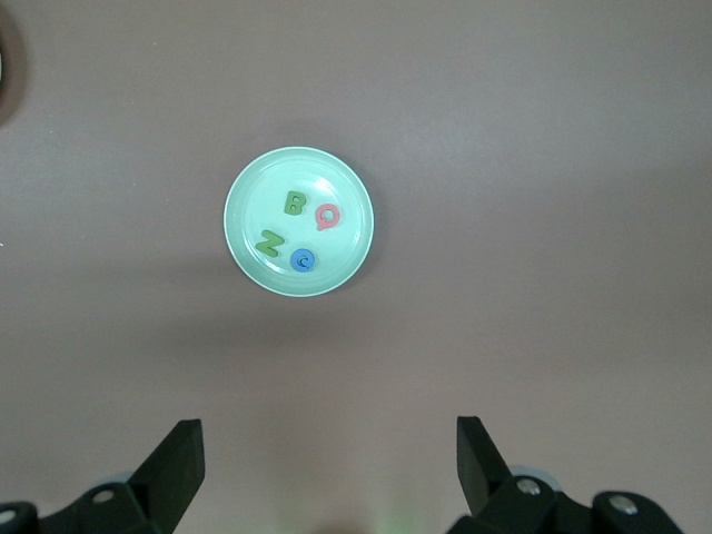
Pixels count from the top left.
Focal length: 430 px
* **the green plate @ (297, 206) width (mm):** 198
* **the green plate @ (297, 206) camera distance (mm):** 586
